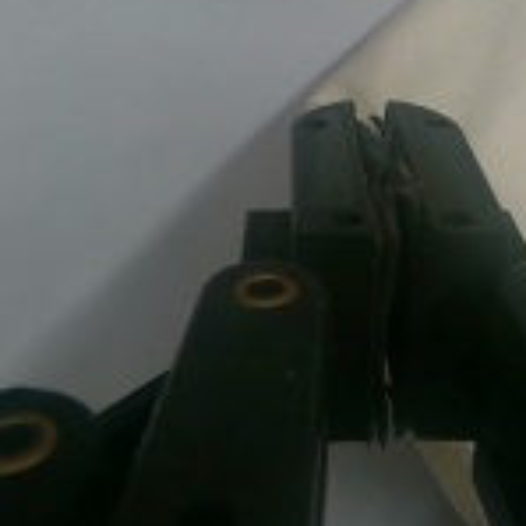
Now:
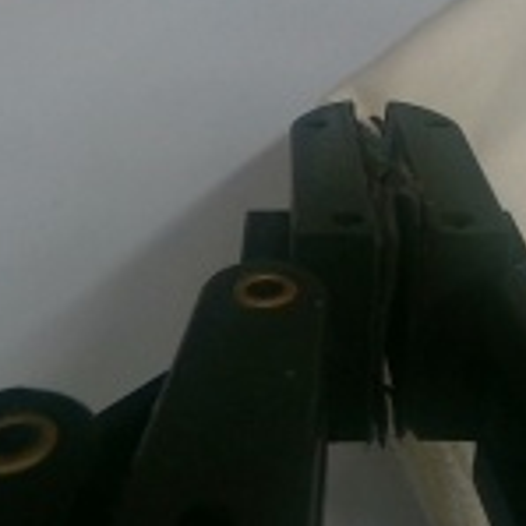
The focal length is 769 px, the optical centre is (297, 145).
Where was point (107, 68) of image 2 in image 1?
out of view
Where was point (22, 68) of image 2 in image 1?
out of view
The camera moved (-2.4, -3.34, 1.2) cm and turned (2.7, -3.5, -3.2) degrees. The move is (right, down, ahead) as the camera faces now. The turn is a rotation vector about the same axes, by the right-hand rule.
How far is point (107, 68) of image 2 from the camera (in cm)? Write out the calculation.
Match in image 1: out of view, so can't triangulate
Depth by eye: about 17.9 cm
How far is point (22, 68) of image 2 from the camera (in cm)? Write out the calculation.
Match in image 1: out of view, so can't triangulate
Depth by eye: about 17.7 cm
